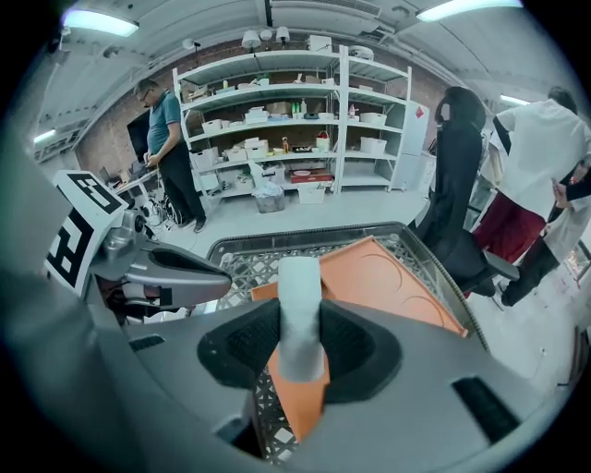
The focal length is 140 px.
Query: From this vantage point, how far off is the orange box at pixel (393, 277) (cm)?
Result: 20.6 cm
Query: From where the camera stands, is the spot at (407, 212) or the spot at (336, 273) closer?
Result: the spot at (336, 273)
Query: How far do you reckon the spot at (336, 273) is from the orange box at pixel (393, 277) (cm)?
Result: 10.2 cm
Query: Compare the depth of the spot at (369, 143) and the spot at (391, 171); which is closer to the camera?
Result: the spot at (369, 143)
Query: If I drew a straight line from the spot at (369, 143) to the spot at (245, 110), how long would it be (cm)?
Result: 188.6 cm
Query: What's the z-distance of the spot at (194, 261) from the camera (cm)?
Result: 13.4 cm
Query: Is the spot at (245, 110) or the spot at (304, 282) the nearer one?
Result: the spot at (304, 282)
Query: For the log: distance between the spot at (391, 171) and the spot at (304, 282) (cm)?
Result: 258.3 cm
